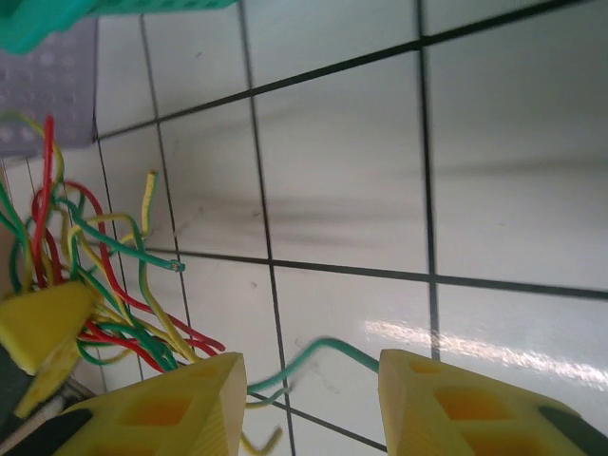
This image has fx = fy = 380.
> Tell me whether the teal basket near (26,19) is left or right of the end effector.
Left
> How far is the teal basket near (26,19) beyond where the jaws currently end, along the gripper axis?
About 84 mm
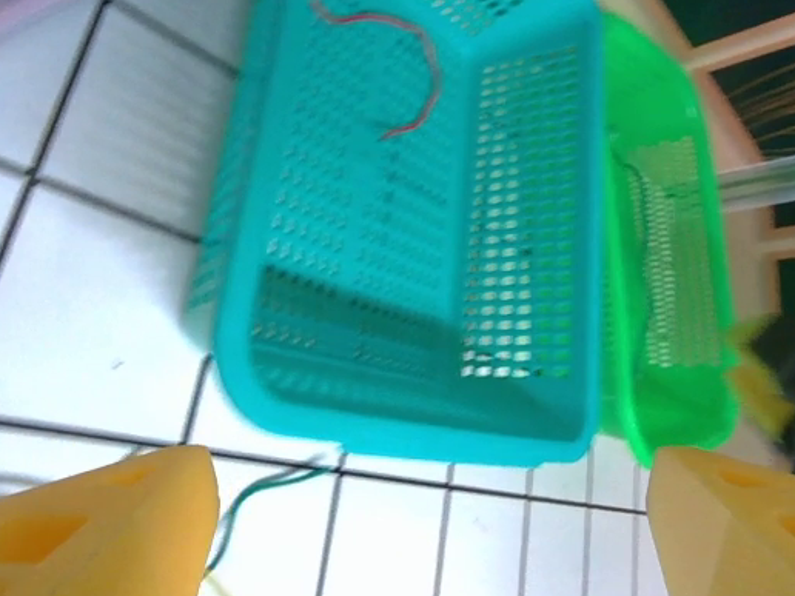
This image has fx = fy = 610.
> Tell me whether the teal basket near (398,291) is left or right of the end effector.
Left
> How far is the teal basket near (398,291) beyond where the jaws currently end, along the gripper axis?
About 285 mm
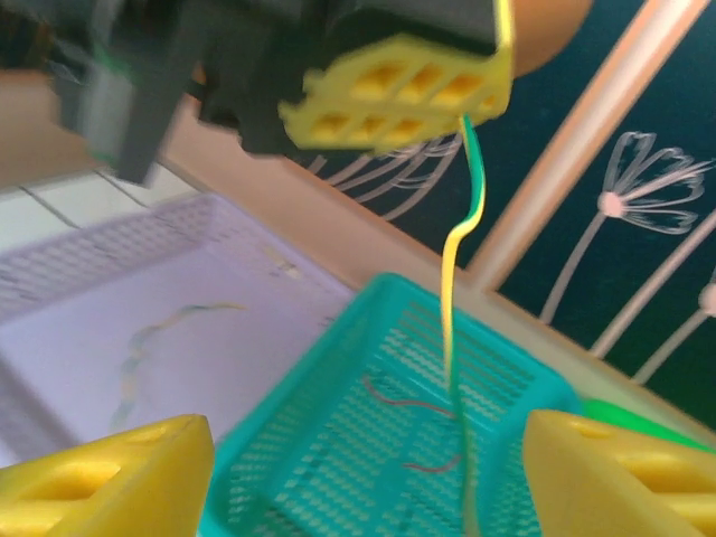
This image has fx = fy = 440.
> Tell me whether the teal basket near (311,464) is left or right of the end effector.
Left
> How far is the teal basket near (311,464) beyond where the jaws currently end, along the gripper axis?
About 227 mm
